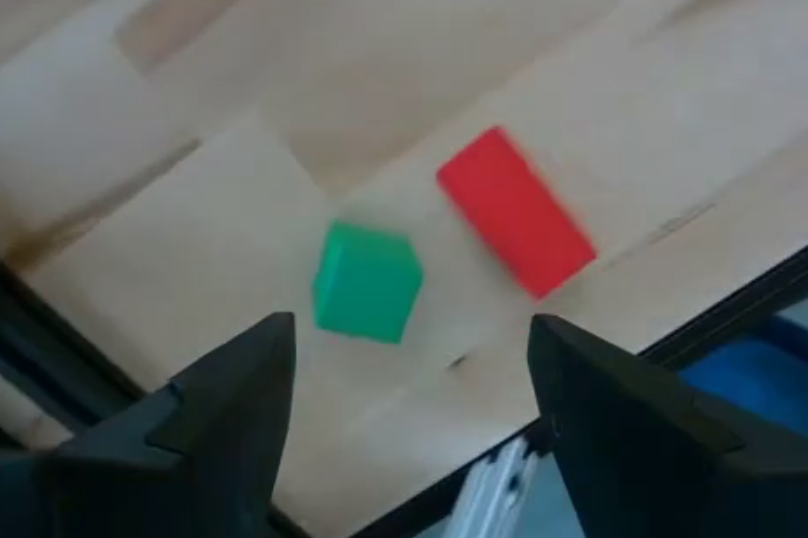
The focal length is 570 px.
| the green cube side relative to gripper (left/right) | Left |
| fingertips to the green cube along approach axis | 83 mm |
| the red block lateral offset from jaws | 46 mm right |
